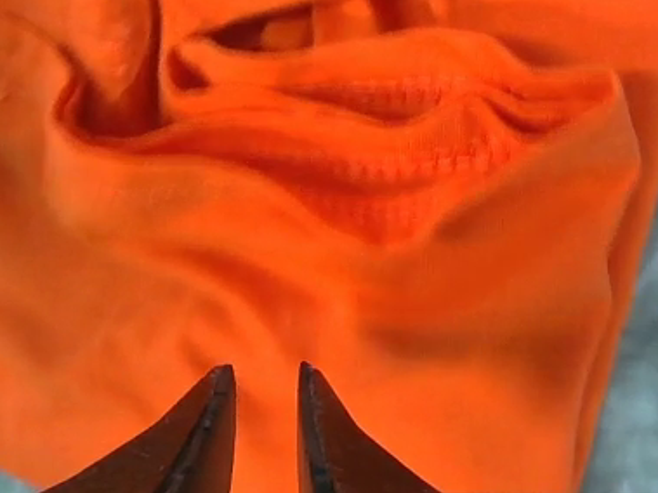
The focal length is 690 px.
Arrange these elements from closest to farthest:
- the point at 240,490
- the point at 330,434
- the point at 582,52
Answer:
the point at 330,434, the point at 582,52, the point at 240,490

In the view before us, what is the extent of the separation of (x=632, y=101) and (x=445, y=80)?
1.49 inches

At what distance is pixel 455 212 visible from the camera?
0.14 meters

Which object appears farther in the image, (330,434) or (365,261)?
(365,261)

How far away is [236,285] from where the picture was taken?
0.568 ft

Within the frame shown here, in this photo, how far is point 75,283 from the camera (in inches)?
8.19

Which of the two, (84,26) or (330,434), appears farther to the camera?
(84,26)

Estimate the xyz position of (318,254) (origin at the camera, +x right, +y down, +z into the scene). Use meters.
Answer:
(-0.003, 0.002, 0.155)

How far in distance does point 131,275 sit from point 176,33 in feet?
0.23

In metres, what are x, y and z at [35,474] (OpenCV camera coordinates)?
(-0.114, 0.088, 0.252)

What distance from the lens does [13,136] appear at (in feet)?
0.65

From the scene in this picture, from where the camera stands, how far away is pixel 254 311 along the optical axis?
175 millimetres

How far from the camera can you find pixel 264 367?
0.18m

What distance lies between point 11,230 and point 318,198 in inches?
4.65

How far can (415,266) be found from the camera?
15.1cm

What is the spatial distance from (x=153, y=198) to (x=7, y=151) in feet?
0.25

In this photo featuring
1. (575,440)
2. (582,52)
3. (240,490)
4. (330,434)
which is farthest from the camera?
(240,490)

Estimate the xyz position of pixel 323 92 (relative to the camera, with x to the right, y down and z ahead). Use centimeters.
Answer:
(-0.1, -3.3, 15.1)

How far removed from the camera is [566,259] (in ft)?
0.47

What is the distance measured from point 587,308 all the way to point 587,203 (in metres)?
0.03

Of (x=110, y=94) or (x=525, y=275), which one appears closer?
(x=525, y=275)

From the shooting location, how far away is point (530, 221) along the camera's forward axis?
14.3 centimetres

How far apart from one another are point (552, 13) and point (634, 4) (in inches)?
0.59
